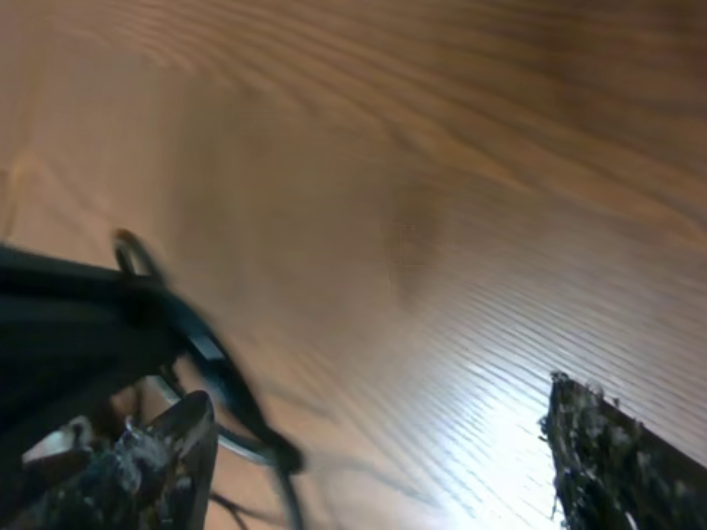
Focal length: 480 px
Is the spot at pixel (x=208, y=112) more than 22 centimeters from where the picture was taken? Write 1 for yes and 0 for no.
1
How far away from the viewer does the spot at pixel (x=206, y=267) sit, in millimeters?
432
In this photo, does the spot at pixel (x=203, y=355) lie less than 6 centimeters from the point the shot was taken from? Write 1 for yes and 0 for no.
0
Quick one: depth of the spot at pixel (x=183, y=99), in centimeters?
46.9
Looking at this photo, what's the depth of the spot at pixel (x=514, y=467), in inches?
9.4
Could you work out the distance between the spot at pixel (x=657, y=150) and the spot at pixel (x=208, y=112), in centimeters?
36.6
